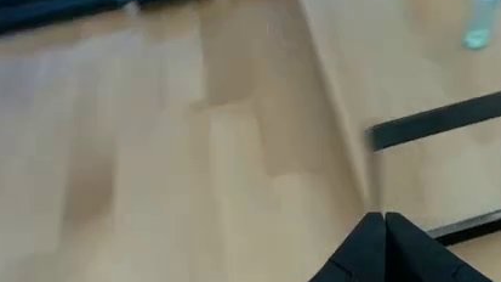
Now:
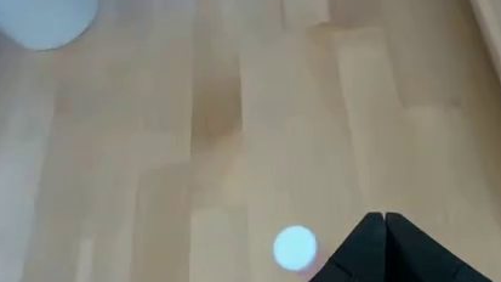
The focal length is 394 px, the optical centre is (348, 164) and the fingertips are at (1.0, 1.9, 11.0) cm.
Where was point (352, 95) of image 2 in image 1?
[222, 168]
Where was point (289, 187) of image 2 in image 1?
[154, 266]
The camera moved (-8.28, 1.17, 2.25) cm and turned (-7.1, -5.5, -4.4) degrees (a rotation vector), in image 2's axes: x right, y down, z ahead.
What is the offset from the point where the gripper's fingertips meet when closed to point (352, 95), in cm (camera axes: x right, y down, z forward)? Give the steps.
Match in image 1: (222, 168)
Lens distortion: small
Corrected for the turn = (222, 168) rotated by (7.1, 5.5, 4.4) degrees = (264, 111)
Shift in x = 264 − 352 = -88 px
Pixels from centre = 264 − 348 = -84 px
Depth = (focal length × move right − pixels from centre × move ahead) ÷ shift = (394 × (-8.28) − (-84) × 2.25) ÷ (-88) = (-3262.32 − (-189)) ÷ (-88) = -3073.32 ÷ (-88) = 34.9 cm
Right of the camera = (x − centre x) × depth ÷ focal length = (352 − 348) × 34.9 ÷ 394 = 0.4 cm
Down from the camera = (y − centre y) × depth ÷ focal length = (95 − 164) × 34.9 ÷ 394 = -6.1 cm
From the fingertips = (right, down, depth) − fingertips = (0.4, -6.1, 34.9) − (1.0, 1.9, 11.0) = (-0.6, -8.0, 23.9) cm
If I closed now, would that point be between the fingertips? no
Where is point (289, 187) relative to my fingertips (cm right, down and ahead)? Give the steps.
Match in image 1: (154, 266)
Lens distortion: small
Corrected for the turn = (154, 266) rotated by (7.1, 5.5, 4.4) degrees = (198, 199)
Shift in x = 198 − 289 = -91 px
Pixels from centre = 198 − 348 = -150 px
Depth = (focal length × move right − pixels from centre × move ahead) ÷ shift = (394 × (-8.28) − (-150) × 2.25) ÷ (-91) = (-3262.32 − (-337.5)) ÷ (-91) = -2924.82 ÷ (-91) = 32.1 cm
Right of the camera = (x − centre x) × depth ÷ focal length = (289 − 348) × 32.1 ÷ 394 = -4.8 cm
Down from the camera = (y − centre y) × depth ÷ focal length = (187 − 164) × 32.1 ÷ 394 = 1.9 cm
From the fingertips = (right, down, depth) − fingertips = (-4.8, 1.9, 32.1) − (1.0, 1.9, 11.0) = (-5.8, 0.0, 21.1) cm
If I closed now, would that point be between the fingertips? no
